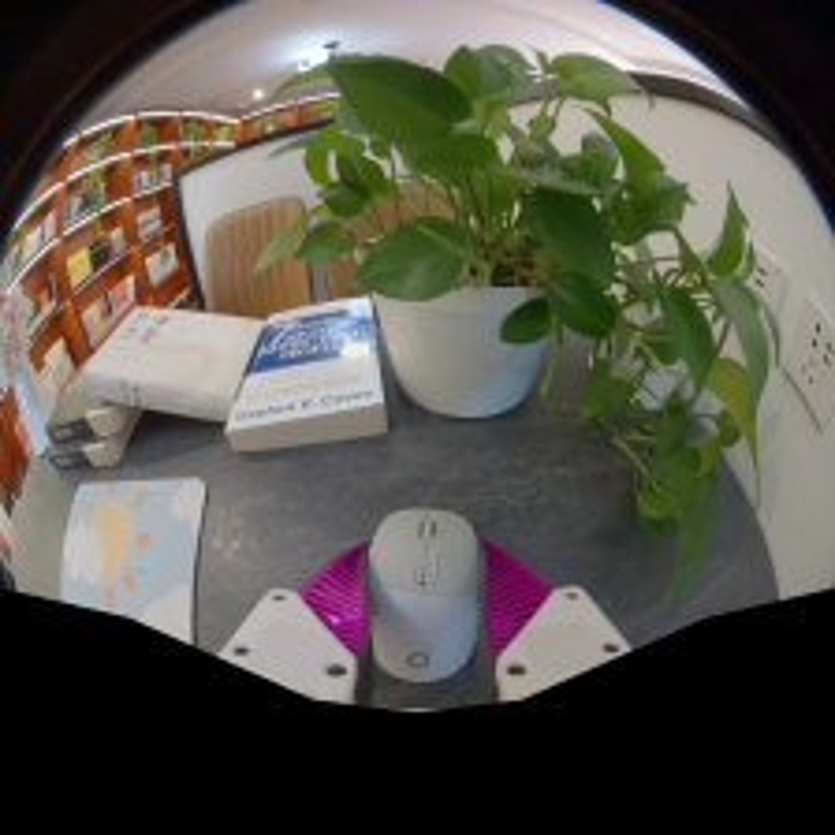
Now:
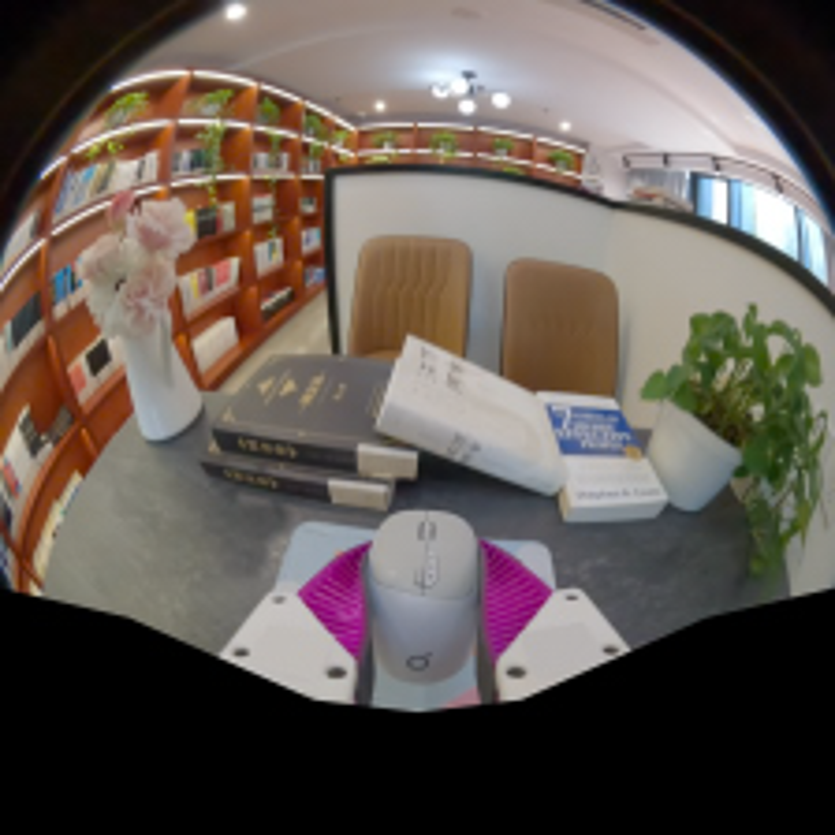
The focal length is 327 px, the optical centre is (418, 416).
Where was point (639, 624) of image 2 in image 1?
hidden
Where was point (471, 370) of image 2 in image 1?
[179, 318]
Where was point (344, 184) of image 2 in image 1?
[189, 180]
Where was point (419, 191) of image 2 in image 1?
[252, 164]
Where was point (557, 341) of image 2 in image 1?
hidden
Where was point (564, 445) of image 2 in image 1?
[260, 362]
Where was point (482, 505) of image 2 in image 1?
[173, 445]
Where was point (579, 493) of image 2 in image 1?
[239, 415]
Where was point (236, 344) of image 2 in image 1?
hidden
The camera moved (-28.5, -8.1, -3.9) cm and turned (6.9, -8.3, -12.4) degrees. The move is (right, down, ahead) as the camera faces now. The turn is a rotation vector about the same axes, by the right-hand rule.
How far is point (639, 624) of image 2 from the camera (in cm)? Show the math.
Match in image 1: hidden, so can't triangulate
Estimated depth ≈ 20.6 cm
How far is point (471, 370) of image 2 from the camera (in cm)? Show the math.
Match in image 1: (179, 318)
Lens distortion: too large to triangulate
Estimated depth ≈ 39.9 cm
